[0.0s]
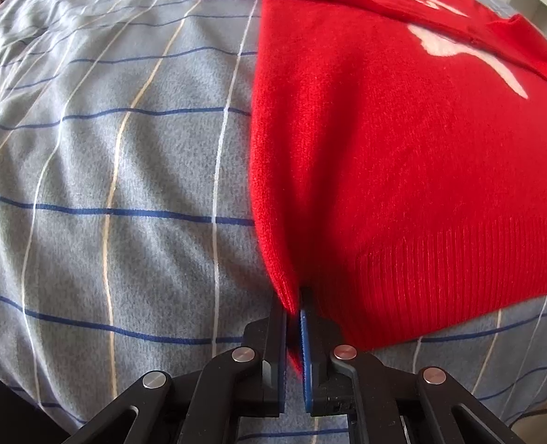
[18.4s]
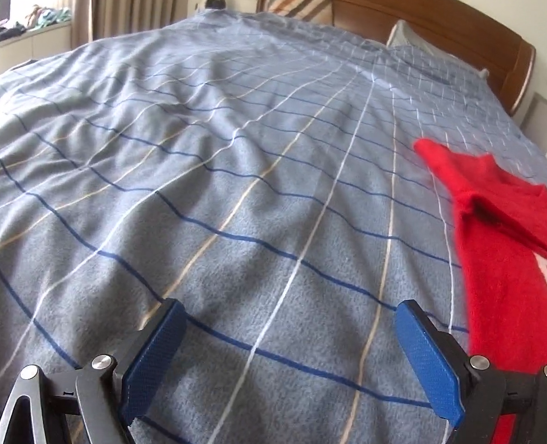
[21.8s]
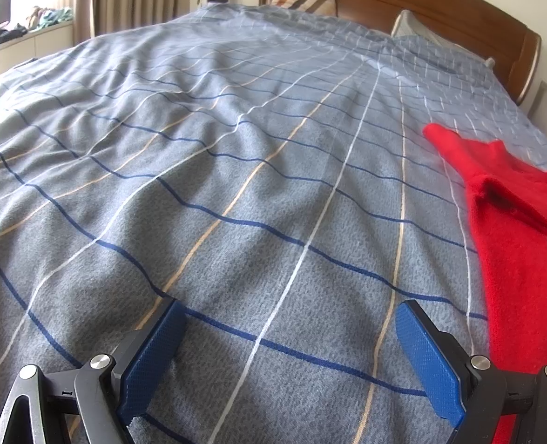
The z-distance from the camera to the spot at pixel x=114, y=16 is 123 centimeters.
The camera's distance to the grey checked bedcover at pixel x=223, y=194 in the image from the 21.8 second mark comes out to 16 centimeters.
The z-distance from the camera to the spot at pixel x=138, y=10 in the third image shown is 138 centimeters.
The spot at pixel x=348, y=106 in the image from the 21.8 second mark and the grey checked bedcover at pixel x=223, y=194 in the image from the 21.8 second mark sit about 22 centimeters from each other.
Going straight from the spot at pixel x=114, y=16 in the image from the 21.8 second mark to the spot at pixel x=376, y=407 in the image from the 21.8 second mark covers 204 centimeters.
